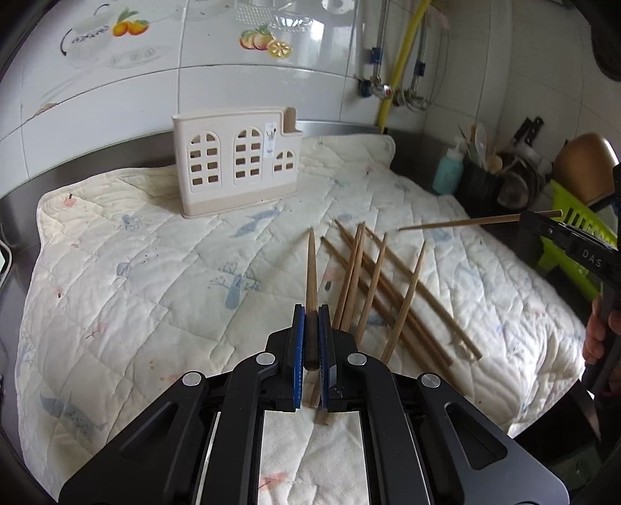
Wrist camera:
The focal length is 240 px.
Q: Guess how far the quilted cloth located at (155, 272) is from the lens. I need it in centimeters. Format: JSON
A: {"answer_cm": 21.7}
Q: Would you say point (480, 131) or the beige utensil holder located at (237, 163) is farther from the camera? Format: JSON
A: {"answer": "point (480, 131)"}
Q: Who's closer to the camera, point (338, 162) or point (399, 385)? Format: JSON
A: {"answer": "point (399, 385)"}
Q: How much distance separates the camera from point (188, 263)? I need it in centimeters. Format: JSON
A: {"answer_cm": 23.5}
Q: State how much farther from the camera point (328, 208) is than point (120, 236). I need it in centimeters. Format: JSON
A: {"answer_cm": 12.2}
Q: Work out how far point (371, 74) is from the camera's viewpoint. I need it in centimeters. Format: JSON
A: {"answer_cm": 42.2}
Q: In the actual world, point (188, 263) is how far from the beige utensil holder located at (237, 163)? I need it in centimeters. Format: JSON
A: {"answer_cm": 15.0}
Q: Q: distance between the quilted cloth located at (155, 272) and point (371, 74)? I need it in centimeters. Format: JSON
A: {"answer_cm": 55.9}
